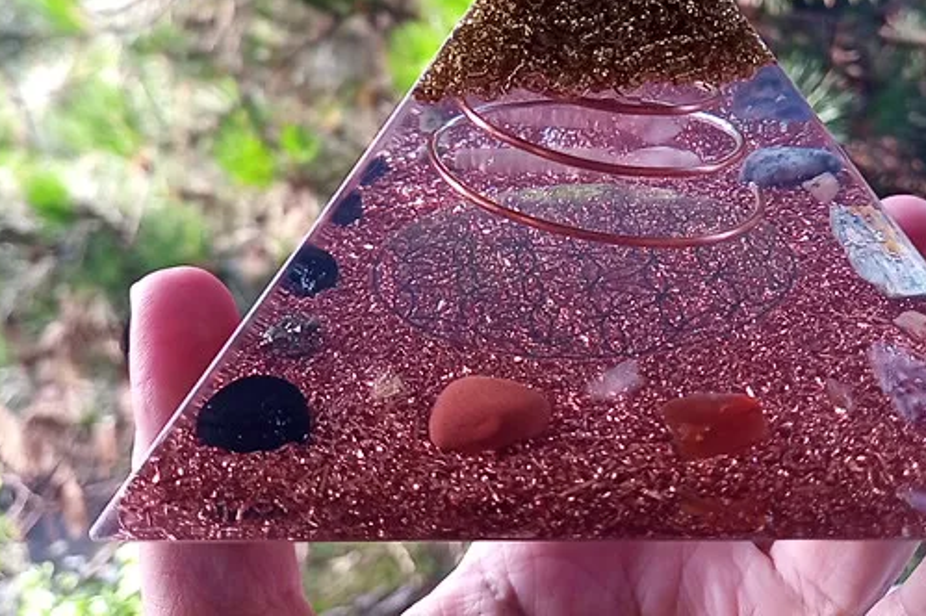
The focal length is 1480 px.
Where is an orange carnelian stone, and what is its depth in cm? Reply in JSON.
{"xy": [487, 414], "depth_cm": 19.4}
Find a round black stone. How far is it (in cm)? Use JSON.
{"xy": [255, 416], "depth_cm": 19.2}
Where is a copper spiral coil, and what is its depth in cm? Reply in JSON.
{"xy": [598, 167], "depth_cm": 22.5}
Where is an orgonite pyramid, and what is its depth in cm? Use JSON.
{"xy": [602, 301], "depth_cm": 21.0}
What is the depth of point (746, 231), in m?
0.221
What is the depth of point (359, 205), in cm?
22.1
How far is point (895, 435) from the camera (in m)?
0.195
